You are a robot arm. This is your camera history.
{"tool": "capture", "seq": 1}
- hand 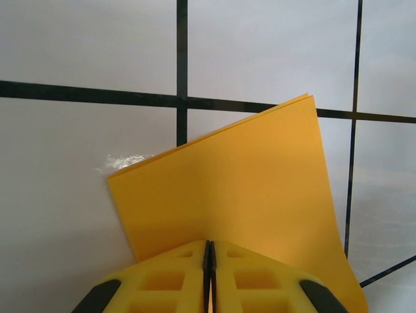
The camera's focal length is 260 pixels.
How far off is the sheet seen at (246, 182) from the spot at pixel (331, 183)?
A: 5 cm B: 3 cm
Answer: A
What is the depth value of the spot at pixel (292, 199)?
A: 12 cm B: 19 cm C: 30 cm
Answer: A
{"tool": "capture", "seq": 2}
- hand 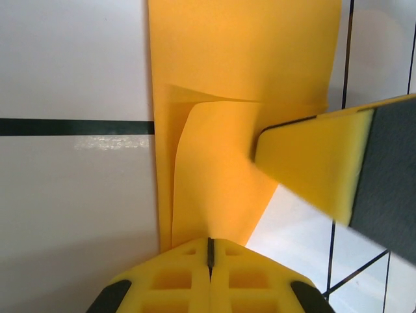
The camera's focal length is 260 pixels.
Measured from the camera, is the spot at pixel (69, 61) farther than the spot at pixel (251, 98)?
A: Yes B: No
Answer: B
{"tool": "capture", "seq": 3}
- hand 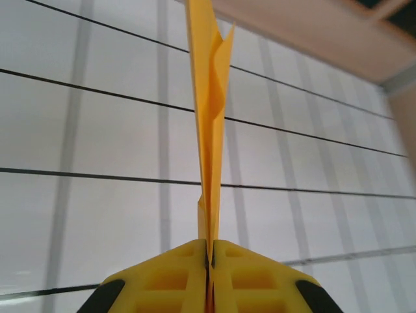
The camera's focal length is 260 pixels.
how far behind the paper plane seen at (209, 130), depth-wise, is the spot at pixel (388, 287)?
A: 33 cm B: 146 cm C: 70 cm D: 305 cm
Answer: A
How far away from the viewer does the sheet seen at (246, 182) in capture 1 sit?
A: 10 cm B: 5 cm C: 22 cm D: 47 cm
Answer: A
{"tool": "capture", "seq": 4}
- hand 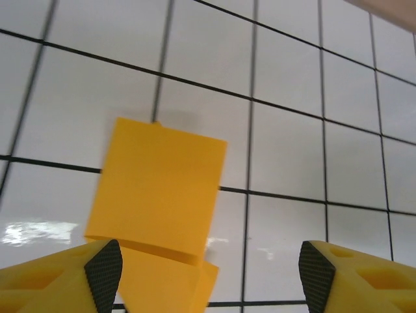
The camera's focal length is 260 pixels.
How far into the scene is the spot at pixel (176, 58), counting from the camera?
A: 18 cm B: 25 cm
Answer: B
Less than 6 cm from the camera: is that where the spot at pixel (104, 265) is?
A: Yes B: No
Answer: B
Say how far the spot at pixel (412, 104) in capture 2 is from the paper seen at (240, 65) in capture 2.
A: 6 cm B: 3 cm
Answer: A
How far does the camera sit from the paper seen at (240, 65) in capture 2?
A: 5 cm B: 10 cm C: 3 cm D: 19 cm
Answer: B
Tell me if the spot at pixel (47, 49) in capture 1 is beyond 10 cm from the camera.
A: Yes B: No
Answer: B
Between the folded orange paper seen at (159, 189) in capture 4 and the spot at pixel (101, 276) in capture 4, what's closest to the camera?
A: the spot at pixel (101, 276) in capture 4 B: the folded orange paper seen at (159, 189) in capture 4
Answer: A
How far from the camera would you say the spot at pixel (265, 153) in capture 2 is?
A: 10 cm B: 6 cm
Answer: A
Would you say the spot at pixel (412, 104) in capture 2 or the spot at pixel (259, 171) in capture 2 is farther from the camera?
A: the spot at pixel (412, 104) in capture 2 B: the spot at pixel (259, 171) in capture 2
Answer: B
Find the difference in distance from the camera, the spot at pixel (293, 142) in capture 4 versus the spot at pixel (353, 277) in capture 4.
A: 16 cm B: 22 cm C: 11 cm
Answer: B
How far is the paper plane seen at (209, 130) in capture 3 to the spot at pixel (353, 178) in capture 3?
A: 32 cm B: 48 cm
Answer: B
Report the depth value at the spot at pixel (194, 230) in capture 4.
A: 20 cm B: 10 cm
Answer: A
